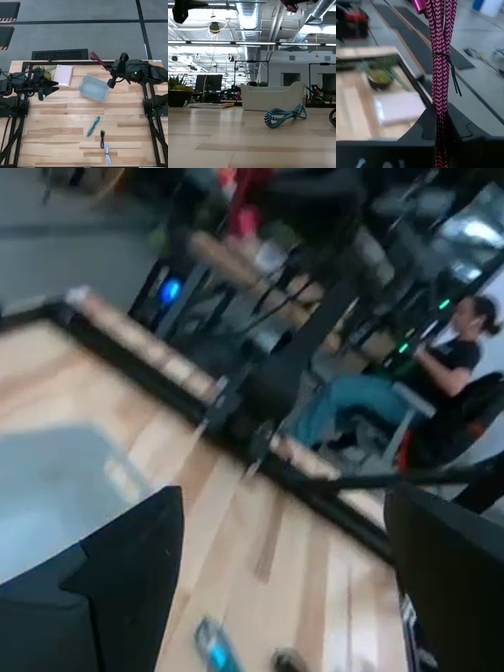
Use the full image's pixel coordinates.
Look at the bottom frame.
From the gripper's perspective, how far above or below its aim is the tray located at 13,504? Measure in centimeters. down 17.0 centimetres
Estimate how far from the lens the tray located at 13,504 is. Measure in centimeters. 44.3 centimetres
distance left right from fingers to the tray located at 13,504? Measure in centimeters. left 23.5 centimetres
